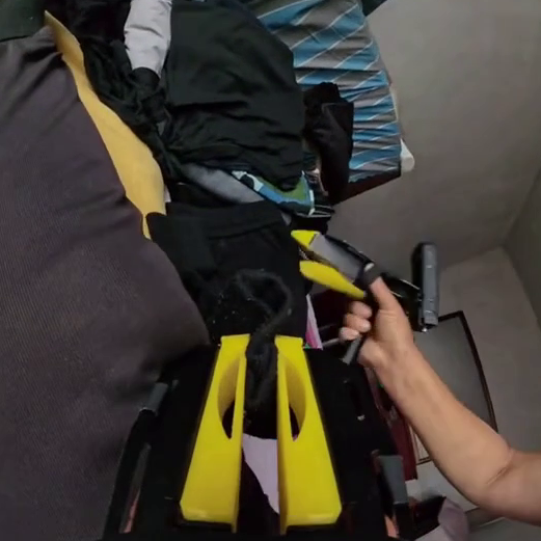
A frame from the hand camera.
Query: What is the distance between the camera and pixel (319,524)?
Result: 5.0 centimeters
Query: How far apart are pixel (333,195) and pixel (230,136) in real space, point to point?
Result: 66.3 centimeters
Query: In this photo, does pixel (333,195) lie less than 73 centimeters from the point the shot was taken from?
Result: Nope
